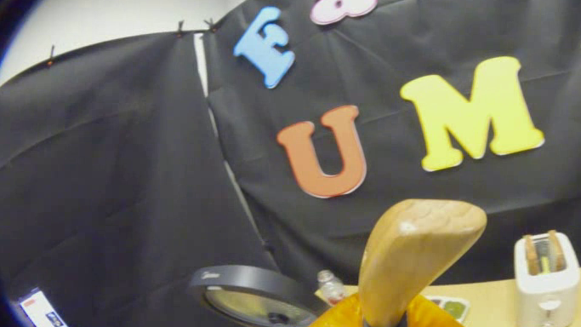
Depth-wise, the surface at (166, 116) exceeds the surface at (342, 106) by 11.6 inches.
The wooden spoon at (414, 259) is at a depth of 2.9 inches.
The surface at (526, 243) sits 15.4 inches from the camera.
